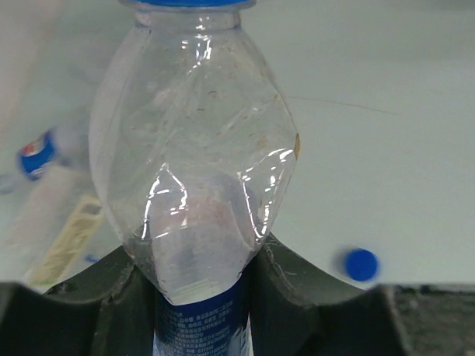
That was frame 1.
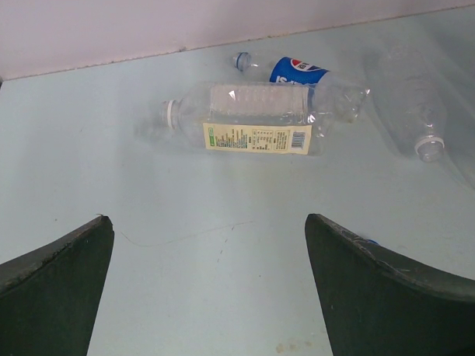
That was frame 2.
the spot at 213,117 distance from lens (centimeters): 44
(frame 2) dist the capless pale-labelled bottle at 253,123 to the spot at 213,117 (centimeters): 5
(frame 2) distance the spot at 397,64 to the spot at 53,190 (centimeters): 55
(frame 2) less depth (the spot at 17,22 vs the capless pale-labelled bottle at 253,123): capless pale-labelled bottle at 253,123
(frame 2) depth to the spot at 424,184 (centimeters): 44
